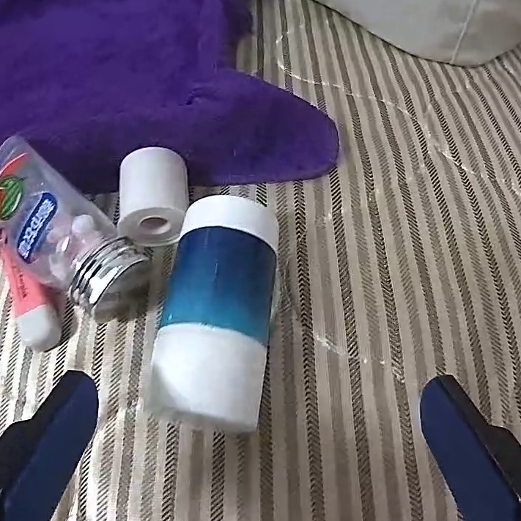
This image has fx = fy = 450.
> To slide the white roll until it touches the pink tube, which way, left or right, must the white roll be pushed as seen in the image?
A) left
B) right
A
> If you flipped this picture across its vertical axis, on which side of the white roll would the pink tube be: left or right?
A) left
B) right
B
